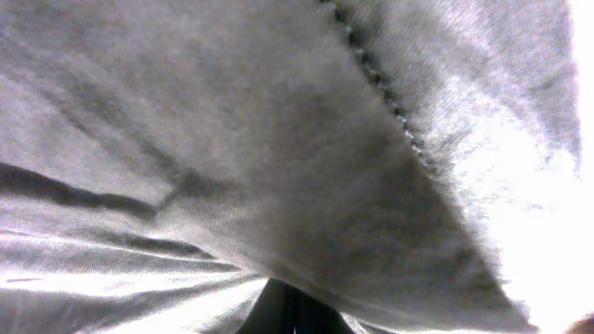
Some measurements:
> Give me the depth of the surface at [192, 239].
85 mm
> Give me the depth of the surface at [363, 122].
66 mm
> Give me the depth of the surface at [267, 65].
60 mm
> Give me the depth of the surface at [552, 184].
73 mm
